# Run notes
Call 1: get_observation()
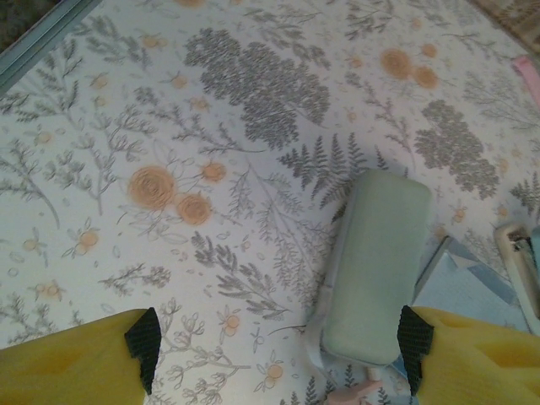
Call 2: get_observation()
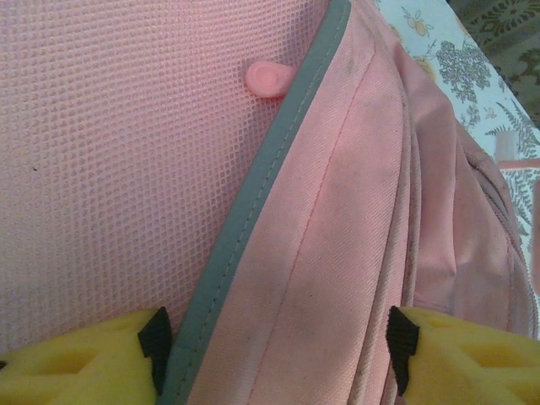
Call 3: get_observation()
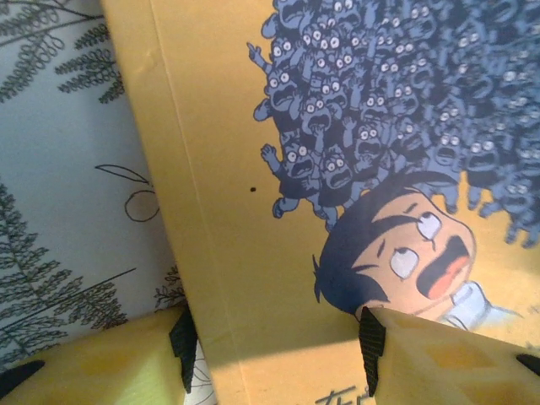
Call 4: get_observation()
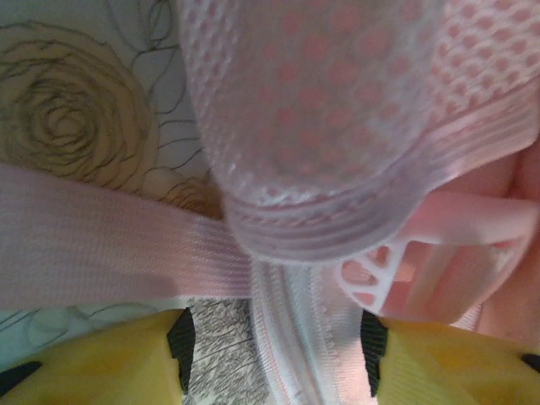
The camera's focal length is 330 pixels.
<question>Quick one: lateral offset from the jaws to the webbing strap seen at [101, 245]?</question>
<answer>42 millimetres to the left</answer>
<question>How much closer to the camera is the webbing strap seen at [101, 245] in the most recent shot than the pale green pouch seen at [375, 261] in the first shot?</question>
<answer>206 millimetres</answer>
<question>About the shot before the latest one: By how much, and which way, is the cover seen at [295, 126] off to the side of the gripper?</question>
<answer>4 millimetres to the right</answer>
